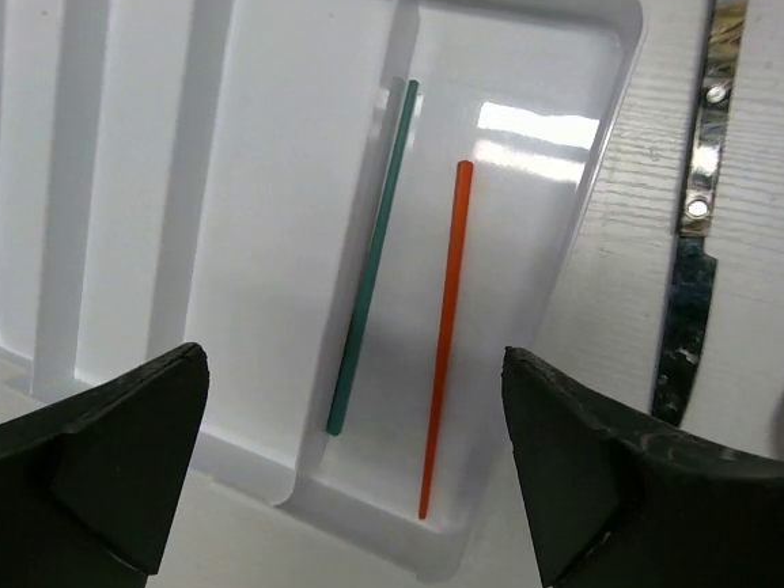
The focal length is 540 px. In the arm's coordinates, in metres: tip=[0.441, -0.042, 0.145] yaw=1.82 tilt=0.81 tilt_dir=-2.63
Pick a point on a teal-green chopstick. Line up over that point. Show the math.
Teal-green chopstick: pixel (374, 258)
Where the gripper would land: (429, 303)
Gap right in the image ≈ -0.028 m
Gap up in the image ≈ 0.023 m
Image right, in the arm's axes = (cos(yaw), sin(yaw)) = (cos(1.82), sin(1.82)) = (-0.247, 0.969)
Image up, in the arm's axes = (-sin(yaw), cos(yaw)) = (-0.969, -0.247)
Move = gap right × image right + gap up × image up = -0.028 × (-0.247, 0.969) + 0.023 × (-0.969, -0.247) = (-0.015, -0.033) m
Target = tip + move = (0.441, -0.042) + (-0.015, -0.033) = (0.426, -0.075) m
Length of the move = √((-0.015)² + (-0.033)²) = 0.036 m
Lined up to begin with (within 0.02 m)? 0.036 ≥ 0.02, so no
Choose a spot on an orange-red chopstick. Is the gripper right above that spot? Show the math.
Orange-red chopstick: pixel (446, 340)
Where the gripper would land: (429, 303)
Gap right in the image ≈ 0.009 m
Gap up in the image ≈ -0.018 m
Image right, in the arm's axes = (cos(yaw), sin(yaw)) = (cos(1.82), sin(1.82)) = (-0.247, 0.969)
Image up, in the arm's axes = (-sin(yaw), cos(yaw)) = (-0.969, -0.247)
Move = gap right × image right + gap up × image up = 0.009 × (-0.247, 0.969) + (-0.018) × (-0.969, -0.247) = (0.015, 0.013) m
Target = tip + move = (0.441, -0.042) + (0.015, 0.013) = (0.456, -0.029) m
Length of the move = √(0.015² + 0.013²) = 0.01985 m
Lined up (within 0.02 m)? 0.01985 < 0.02, so yes
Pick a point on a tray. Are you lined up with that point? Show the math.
Tray: pixel (288, 49)
Where the gripper would land: (429, 303)
Gap right in the image ≈ -0.072 m
Gap up in the image ≈ 0.129 m
Image right, in the arm's axes = (cos(yaw), sin(yaw)) = (cos(1.82), sin(1.82)) = (-0.247, 0.969)
Image up, in the arm's axes = (-sin(yaw), cos(yaw)) = (-0.969, -0.247)
Move = gap right × image right + gap up × image up = -0.072 × (-0.247, 0.969) + 0.129 × (-0.969, -0.247) = (-0.107, -0.102) m
Target = tip + move = (0.441, -0.042) + (-0.107, -0.102) = (0.334, -0.144) m
Length of the move = √((-0.107)² + (-0.102)²) = 0.148 m
Lined up (within 0.02 m)? 0.148 ≥ 0.02, so no
